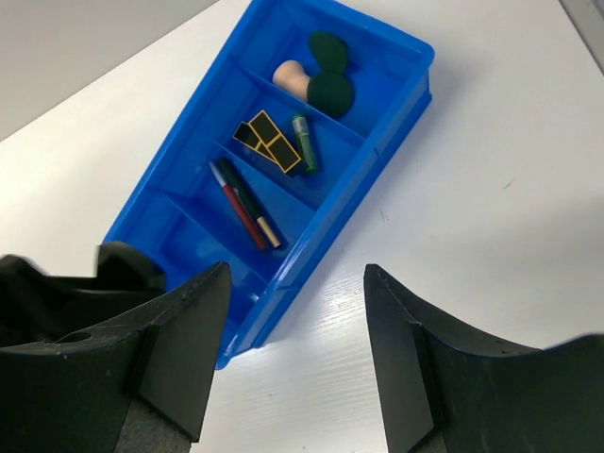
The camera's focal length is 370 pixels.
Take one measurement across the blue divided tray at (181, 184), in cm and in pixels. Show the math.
Physical span ≈ 20.2 cm
Opposite edges: (184, 110), (345, 221)
Span in the image = √((345 − 184)² + (221 − 110)²) = 196 px
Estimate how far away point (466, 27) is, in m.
0.382
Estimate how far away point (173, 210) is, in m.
0.449
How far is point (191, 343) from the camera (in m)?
0.102
